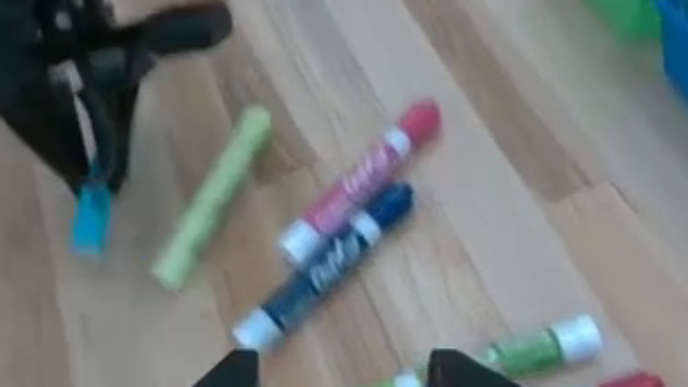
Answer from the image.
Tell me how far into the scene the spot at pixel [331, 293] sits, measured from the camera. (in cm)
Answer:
37.9 centimetres
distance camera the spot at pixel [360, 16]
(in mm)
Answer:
486 millimetres
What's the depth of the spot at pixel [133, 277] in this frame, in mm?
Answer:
404 millimetres
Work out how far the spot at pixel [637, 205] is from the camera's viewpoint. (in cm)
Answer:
37.9 centimetres
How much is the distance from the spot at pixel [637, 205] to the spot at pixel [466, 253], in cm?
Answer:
8.7 centimetres
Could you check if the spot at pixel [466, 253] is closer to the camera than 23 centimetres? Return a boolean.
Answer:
false
